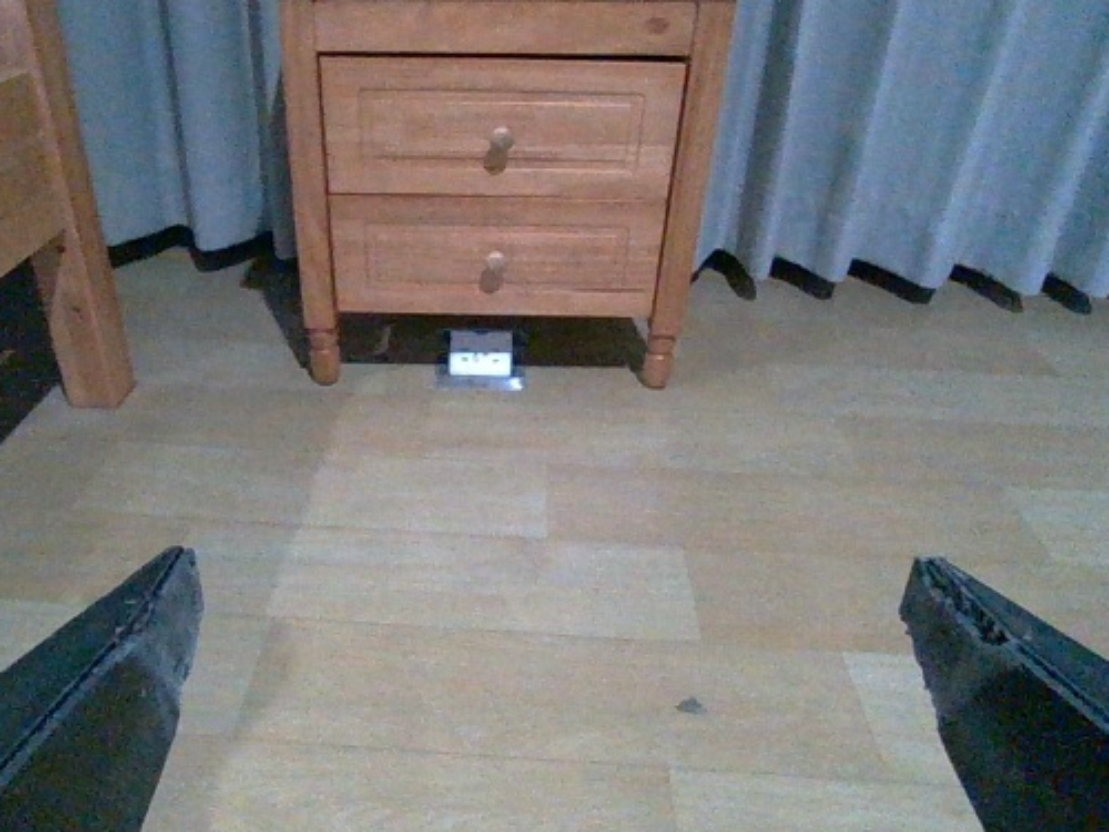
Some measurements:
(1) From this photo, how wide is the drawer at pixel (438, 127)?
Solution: 5 inches
